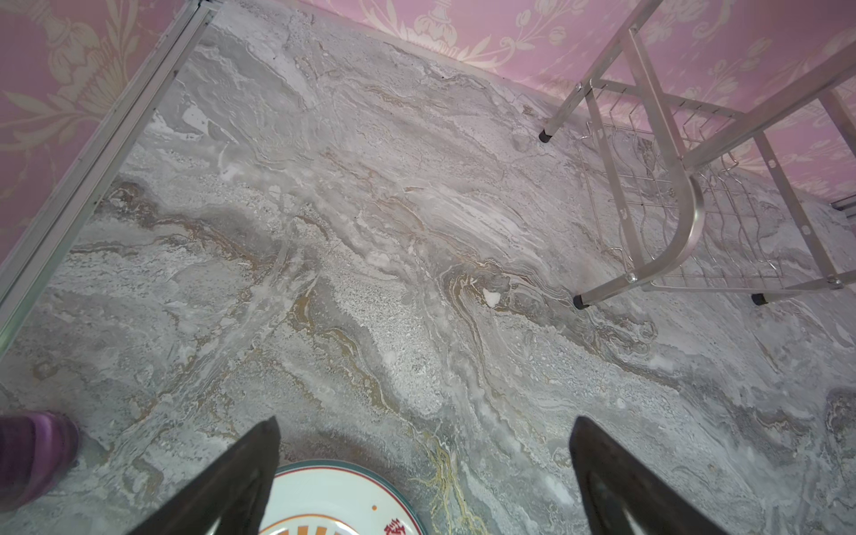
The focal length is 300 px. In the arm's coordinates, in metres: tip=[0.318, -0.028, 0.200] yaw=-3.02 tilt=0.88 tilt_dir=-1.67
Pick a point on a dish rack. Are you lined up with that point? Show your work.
Dish rack: at (664, 140)
Spot straight below the gripper: (366, 408)
Error right in the image ≈ 0.230 m
Error up in the image ≈ 0.198 m
Image right, in the arm's axes = (cos(yaw), sin(yaw)) = (cos(-3.02), sin(-3.02)) = (-0.993, -0.121)
Image up, in the arm's axes = (-sin(yaw), cos(yaw)) = (0.121, -0.993)
Move = error right × image right + error up × image up = 0.230 × (-0.993, -0.121) + 0.198 × (0.121, -0.993) = (-0.204, -0.224) m
New position = tip + move = (0.318, -0.028) + (-0.204, -0.224) = (0.114, -0.252) m
Length of the move = √((-0.204)² + (-0.224)²) = 0.303 m
Lined up (within 0.02 m)? 0.303 ≥ 0.02, so no
